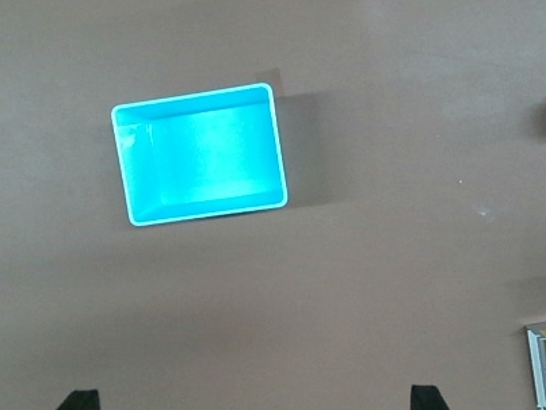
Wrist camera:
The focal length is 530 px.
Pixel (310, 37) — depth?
Roughly 20.1 inches.
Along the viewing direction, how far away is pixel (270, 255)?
Roughly 21.1 inches.
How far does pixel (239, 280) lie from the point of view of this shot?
It's 21.4 inches away.
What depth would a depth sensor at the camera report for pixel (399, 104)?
20.0 inches, roughly.
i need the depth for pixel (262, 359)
Roughly 21.6 inches.
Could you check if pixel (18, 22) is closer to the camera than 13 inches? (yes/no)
No.
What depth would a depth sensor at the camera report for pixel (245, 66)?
Maybe 20.4 inches.
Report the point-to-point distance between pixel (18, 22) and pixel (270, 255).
That's roughly 13.7 inches.
